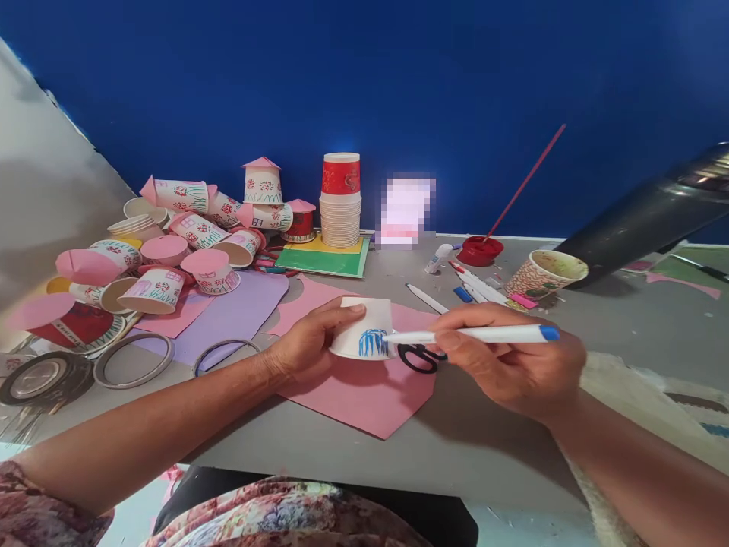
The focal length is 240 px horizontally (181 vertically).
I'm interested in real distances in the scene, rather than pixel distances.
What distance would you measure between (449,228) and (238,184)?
392 millimetres

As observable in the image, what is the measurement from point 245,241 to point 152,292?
6.40 inches

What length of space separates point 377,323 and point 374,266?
227 millimetres

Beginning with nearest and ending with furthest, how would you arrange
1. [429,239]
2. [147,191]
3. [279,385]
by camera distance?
[279,385], [147,191], [429,239]

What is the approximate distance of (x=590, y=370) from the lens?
0.334 m

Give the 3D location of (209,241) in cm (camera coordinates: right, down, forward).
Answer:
(-24.5, -6.9, 34.8)

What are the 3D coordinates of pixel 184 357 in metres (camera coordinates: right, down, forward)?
(-0.226, 0.141, 0.268)

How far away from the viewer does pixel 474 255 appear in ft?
1.547

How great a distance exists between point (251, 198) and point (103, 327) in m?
0.315

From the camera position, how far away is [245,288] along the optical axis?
368 millimetres

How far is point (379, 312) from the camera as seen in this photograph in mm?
254

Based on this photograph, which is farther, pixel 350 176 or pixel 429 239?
pixel 429 239

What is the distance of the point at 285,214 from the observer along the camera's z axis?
15.95 inches

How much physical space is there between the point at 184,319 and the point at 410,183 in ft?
1.516

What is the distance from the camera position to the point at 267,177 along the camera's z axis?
0.360 metres

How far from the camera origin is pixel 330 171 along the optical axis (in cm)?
36.2

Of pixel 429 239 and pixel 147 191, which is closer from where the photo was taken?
pixel 147 191

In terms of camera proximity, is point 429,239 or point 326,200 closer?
point 326,200

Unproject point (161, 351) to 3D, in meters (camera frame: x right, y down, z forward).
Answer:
(-0.255, 0.132, 0.264)

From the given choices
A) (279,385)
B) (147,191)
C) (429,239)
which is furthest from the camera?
(429,239)

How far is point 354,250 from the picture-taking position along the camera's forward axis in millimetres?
465

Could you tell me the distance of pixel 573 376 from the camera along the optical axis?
16.9 cm

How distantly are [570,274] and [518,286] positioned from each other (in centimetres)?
6.8
